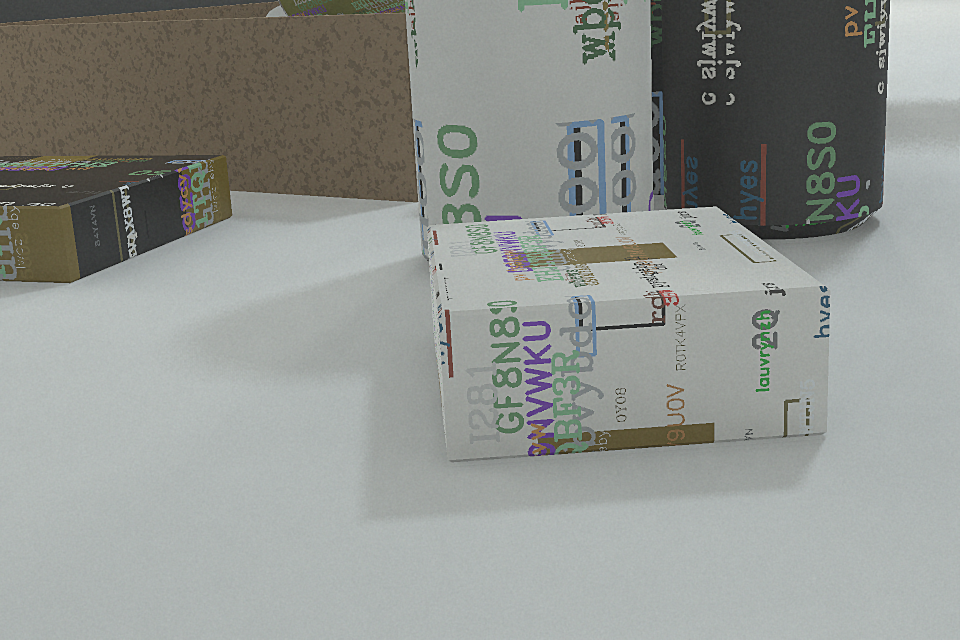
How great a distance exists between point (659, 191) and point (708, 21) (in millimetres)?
109

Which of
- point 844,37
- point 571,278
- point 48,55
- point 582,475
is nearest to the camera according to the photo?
point 582,475

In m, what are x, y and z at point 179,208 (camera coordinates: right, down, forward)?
(-0.111, -0.041, 0.460)

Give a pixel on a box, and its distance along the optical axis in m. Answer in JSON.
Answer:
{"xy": [622, 334], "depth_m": 0.234}

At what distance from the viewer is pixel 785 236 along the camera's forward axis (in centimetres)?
40.7

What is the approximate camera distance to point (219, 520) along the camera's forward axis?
219 mm

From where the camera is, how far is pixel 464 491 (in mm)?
226

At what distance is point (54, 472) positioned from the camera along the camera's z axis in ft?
0.804

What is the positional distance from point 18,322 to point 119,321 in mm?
31

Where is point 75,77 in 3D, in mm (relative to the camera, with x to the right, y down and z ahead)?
(-193, -116, 596)

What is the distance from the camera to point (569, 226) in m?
0.299

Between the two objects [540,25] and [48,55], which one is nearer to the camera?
[540,25]

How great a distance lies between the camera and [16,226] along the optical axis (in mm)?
401

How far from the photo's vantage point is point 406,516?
0.711 feet

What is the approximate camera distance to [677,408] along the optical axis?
23.8 cm

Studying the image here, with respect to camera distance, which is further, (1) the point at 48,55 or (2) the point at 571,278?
(1) the point at 48,55

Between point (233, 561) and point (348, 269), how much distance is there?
0.204 meters

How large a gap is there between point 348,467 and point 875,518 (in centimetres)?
9.7
